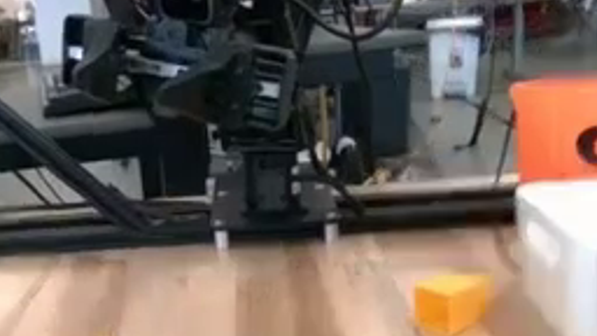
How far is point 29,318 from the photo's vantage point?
1.921 ft

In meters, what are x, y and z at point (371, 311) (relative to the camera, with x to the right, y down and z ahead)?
(0.054, 0.110, 0.588)

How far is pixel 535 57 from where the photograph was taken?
5.26 m

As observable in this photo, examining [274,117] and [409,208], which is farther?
[409,208]

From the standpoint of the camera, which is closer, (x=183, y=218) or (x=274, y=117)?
(x=274, y=117)

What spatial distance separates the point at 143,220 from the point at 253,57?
0.27m

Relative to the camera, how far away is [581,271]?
0.50m

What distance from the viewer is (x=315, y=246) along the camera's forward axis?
28.90 inches

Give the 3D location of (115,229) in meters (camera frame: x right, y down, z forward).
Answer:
(-0.185, 0.062, 0.749)

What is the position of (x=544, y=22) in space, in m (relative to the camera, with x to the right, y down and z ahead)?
(1.510, -0.896, 5.242)

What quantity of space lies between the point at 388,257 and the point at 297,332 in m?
0.17

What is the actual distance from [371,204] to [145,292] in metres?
0.27

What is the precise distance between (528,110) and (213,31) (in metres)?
0.27

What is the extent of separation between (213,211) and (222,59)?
0.846ft

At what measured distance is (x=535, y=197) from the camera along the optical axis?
596mm

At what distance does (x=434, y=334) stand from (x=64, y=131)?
728 mm

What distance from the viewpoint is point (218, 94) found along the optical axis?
21.16 inches

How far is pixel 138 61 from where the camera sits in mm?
563

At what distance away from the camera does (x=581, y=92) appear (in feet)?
2.07

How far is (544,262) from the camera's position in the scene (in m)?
0.55

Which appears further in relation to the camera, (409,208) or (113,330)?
(409,208)
